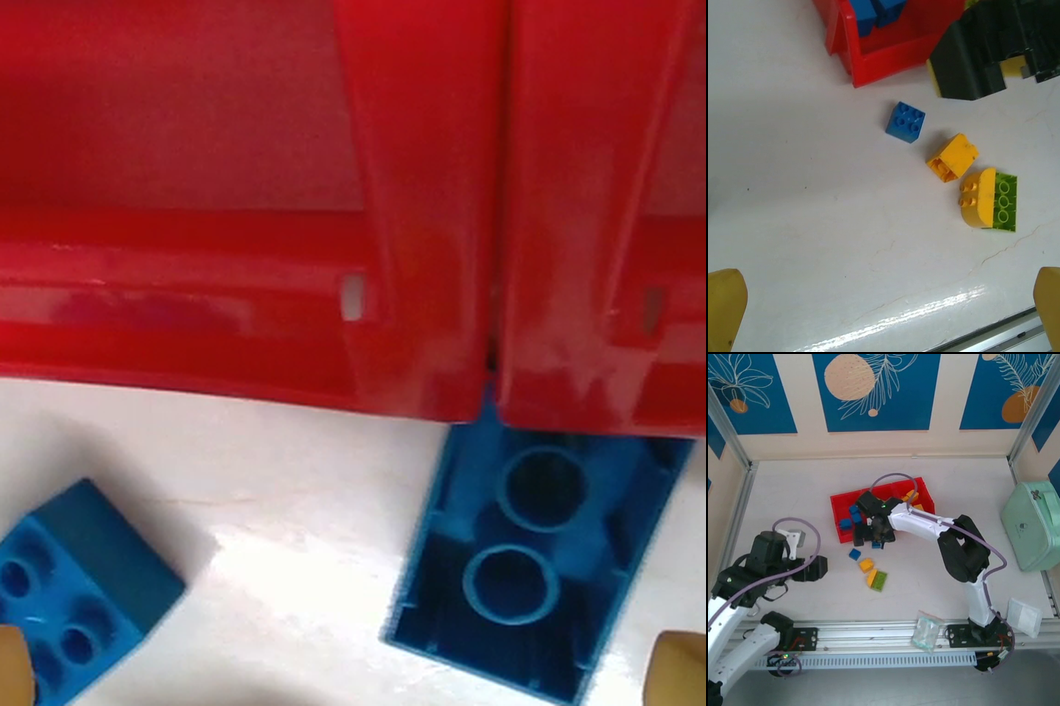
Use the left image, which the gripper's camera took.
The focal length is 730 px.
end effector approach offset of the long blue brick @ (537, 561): 15 millimetres
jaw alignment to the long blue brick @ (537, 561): right: 29 millimetres, then up: 5 millimetres
